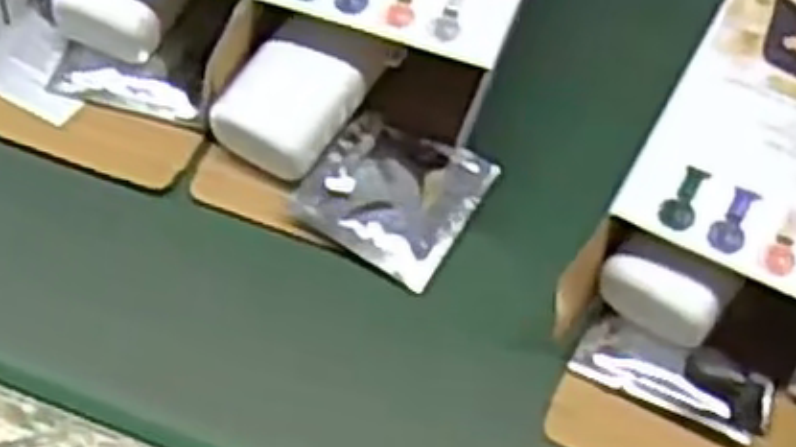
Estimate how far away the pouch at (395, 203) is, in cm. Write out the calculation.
Edges: (323, 153), (460, 235)
Physical size ≈ 6.4 cm
Size in pixels = √((460 − 323)² + (235 − 153)²) = 160 px
Focal length ≈ 1230 px
Depth = focal length × physical size ÷ size in pixels = 1230 × 6.4 ÷ 160 = 49.2 cm
